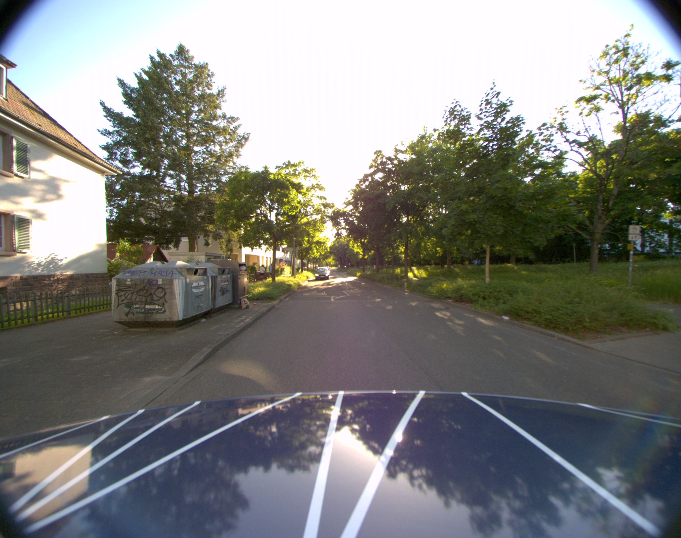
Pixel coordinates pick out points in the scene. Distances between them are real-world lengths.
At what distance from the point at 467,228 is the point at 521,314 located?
142 inches

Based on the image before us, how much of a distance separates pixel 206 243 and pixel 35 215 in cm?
2521

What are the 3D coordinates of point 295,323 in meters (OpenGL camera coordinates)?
(-1.42, -1.60, -7.36)

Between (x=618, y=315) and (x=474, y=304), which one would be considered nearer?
(x=618, y=315)

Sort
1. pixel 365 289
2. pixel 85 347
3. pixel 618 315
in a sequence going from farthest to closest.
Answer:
pixel 365 289
pixel 618 315
pixel 85 347

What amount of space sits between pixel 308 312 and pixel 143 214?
62.0 ft

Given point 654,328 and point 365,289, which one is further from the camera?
point 365,289

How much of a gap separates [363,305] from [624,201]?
25904 mm

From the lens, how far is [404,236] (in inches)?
645

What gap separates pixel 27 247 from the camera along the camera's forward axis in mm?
8916

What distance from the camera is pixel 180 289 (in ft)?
18.0

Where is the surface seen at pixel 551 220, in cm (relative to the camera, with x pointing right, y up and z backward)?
(731, 178, -835)

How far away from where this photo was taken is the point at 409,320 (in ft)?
24.7

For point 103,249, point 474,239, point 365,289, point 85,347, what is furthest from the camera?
point 365,289

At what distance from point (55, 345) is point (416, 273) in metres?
29.7

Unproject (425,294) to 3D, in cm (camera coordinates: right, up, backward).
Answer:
(437, -122, -1251)

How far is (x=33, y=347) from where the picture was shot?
16.1 ft

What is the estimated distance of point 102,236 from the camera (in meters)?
12.5

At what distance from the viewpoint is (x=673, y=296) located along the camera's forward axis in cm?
792

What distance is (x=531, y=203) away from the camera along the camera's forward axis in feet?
26.5

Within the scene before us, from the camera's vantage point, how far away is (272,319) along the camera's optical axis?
8034 millimetres

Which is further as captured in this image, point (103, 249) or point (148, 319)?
point (103, 249)

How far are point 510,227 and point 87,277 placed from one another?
18.6 m
